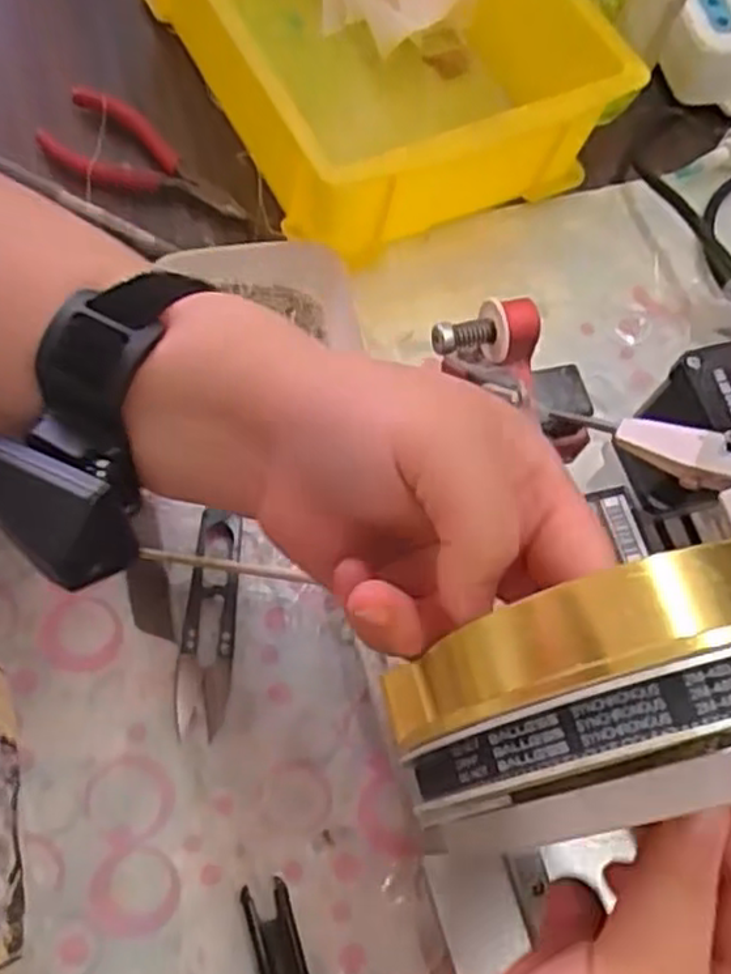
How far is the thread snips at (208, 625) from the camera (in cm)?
37.0
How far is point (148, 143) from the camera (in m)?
0.447
